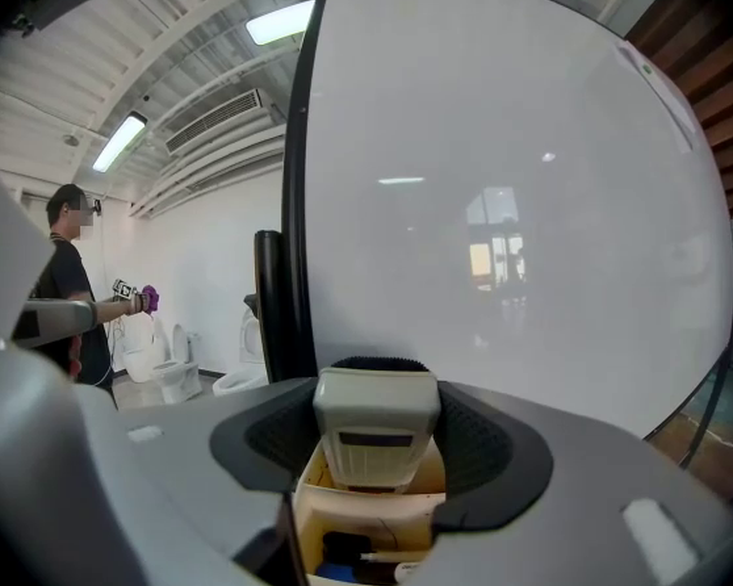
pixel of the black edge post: (301, 201)
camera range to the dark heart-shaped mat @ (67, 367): not in frame
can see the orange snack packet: N
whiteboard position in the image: (519, 201)
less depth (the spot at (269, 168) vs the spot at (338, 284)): the spot at (338, 284)
